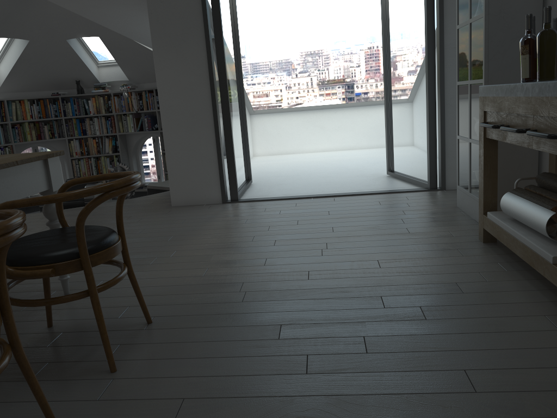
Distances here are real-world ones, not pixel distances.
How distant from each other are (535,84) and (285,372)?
164 centimetres

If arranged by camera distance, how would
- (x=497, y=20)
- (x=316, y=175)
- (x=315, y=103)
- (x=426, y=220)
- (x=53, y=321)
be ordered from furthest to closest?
(x=315, y=103), (x=316, y=175), (x=426, y=220), (x=497, y=20), (x=53, y=321)

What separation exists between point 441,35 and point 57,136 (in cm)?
732

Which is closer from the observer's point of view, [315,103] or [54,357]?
[54,357]

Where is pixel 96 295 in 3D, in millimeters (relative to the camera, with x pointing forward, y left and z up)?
(1833, 694, -385)

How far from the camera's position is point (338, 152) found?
8.30 m

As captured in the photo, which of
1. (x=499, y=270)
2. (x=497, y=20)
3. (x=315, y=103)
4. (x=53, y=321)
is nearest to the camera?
(x=53, y=321)

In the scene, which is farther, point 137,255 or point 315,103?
point 315,103

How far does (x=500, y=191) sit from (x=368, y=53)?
1789 centimetres

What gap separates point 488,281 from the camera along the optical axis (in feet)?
7.95

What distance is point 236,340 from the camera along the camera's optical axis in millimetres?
2022

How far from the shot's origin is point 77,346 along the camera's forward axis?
209 centimetres

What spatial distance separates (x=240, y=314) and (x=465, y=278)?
46.1 inches

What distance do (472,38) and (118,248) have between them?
697 inches

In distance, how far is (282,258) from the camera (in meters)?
3.03

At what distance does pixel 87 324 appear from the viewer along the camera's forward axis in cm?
230

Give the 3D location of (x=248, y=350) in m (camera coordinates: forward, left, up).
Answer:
(1.93, 0.12, -0.63)

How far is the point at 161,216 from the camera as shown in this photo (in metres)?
4.46

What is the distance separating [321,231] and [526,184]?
1.44m

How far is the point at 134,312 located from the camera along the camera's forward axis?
7.84ft

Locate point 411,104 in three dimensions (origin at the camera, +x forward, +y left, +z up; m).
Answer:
(21.66, -5.97, 4.03)

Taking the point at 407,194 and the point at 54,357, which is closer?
the point at 54,357

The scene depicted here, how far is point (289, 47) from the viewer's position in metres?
21.0
